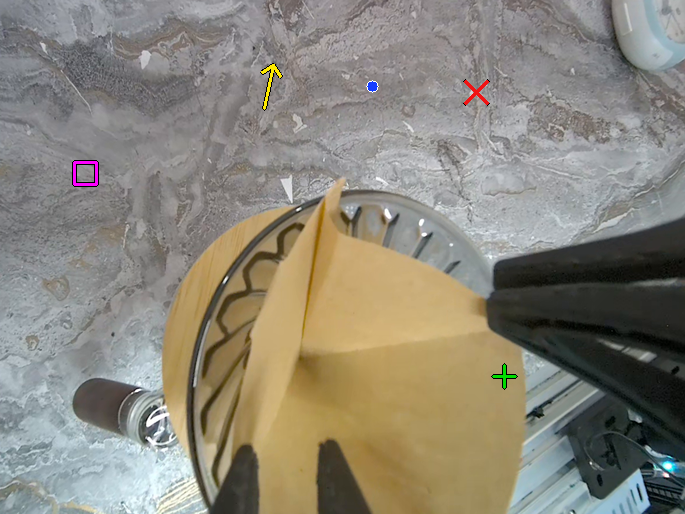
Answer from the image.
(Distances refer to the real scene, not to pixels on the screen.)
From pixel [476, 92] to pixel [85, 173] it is thirty-four centimetres.
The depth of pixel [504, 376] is fourteen centimetres.
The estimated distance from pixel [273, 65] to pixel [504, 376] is twenty-six centimetres.
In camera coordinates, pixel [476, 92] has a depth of thirty-nine centimetres.
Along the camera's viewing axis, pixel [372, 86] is thirty-four centimetres out.
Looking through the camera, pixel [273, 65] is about thirty centimetres away.
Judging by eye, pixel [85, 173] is twenty-three centimetres from the camera.
